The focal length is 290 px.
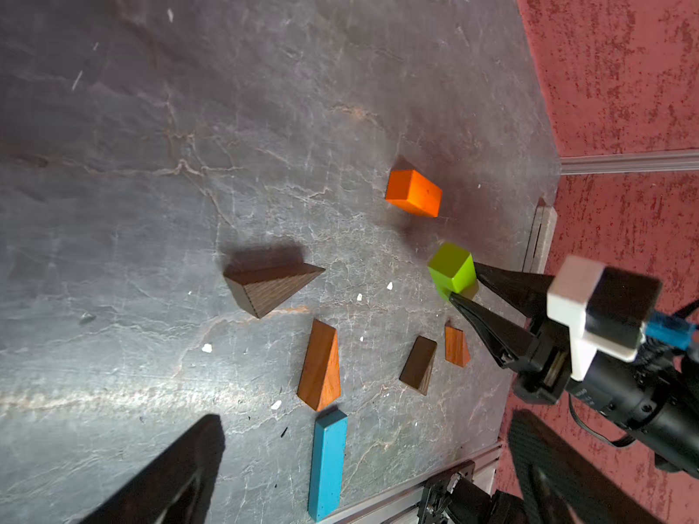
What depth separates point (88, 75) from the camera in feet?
0.482

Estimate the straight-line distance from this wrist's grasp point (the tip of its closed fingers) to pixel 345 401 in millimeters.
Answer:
227

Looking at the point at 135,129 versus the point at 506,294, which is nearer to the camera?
the point at 135,129

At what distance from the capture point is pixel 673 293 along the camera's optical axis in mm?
605

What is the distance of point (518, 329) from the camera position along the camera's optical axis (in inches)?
9.08

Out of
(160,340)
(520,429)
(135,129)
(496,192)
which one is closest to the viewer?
(520,429)

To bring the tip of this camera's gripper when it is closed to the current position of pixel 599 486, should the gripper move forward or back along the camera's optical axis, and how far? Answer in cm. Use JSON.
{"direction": "back", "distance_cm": 3.4}

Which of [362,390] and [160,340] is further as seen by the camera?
[362,390]

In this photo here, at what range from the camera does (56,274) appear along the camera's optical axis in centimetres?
15.0

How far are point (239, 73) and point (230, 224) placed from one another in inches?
3.56

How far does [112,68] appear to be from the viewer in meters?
0.152

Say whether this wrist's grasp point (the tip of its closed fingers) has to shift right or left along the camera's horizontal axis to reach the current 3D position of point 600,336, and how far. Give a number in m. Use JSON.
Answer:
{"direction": "right", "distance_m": 0.138}

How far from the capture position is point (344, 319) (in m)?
0.289

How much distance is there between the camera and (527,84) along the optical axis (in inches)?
20.84

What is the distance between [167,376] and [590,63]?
0.781 metres

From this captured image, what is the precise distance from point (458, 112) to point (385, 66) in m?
0.151

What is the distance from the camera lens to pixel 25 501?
0.507ft

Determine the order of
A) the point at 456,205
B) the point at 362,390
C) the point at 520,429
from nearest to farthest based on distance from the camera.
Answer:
the point at 520,429
the point at 362,390
the point at 456,205

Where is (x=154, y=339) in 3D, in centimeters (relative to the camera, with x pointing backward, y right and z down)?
(-18.2, -11.4, 4.3)

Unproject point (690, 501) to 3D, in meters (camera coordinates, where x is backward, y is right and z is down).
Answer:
(-0.522, 0.651, 0.428)

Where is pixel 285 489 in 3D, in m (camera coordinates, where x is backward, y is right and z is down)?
(-0.268, -0.056, 0.191)

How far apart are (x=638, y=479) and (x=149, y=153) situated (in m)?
0.945

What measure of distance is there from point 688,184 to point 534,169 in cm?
38.5

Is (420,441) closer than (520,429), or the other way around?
(520,429)

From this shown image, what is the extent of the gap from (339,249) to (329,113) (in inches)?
4.22

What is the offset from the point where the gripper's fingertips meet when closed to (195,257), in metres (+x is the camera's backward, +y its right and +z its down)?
(-0.095, -0.101, -0.052)

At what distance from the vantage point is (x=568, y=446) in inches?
2.87
